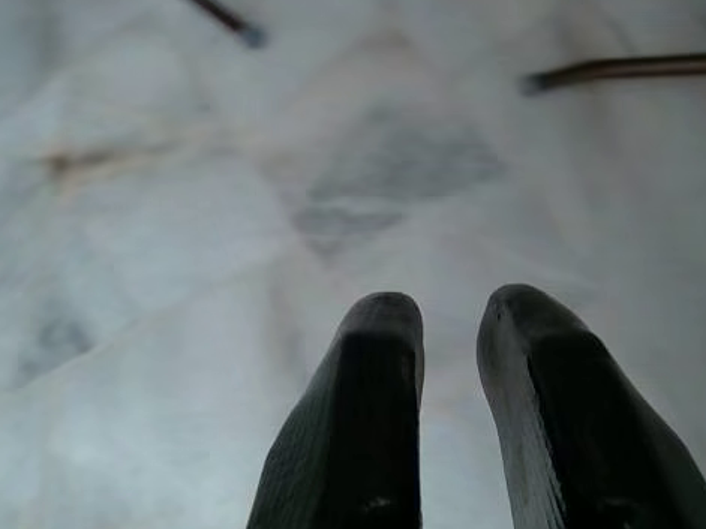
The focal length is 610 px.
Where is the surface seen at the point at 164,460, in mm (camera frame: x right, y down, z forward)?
(-242, 254, 805)

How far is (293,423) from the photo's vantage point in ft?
0.228

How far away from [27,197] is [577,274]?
0.778 metres

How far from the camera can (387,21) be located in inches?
32.71

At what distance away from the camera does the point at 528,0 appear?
2.617ft

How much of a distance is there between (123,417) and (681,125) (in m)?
0.830

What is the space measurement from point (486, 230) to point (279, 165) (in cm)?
28.9

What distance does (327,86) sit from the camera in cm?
83.4

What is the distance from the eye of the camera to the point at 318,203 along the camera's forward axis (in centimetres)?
81.1

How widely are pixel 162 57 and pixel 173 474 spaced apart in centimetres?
57.6

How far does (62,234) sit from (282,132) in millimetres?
346

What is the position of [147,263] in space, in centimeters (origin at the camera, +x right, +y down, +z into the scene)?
(-27.7, -0.2, 85.3)

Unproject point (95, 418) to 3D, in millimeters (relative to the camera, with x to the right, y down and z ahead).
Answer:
(-341, 206, 838)

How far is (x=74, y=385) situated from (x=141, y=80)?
43.7 cm

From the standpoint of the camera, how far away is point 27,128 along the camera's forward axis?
36.74 inches

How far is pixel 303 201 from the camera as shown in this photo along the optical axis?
32.13 inches

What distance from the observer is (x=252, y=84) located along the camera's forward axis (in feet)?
2.818

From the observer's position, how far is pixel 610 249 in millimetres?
763
